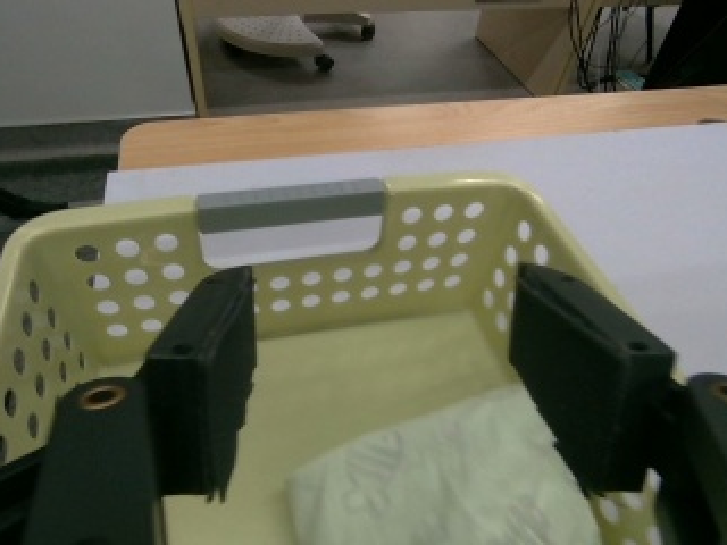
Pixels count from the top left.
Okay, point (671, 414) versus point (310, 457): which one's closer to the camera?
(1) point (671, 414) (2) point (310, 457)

1

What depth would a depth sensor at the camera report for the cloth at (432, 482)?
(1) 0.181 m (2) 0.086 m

1

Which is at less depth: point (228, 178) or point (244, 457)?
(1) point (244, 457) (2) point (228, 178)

1

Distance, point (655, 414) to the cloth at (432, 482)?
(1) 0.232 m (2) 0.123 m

2

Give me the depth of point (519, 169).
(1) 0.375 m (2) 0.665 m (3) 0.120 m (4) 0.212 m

1

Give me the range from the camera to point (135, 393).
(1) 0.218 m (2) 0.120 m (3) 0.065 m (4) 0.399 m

3

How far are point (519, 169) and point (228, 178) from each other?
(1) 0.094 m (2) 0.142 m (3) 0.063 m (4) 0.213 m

4

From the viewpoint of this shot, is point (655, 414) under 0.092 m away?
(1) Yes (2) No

1

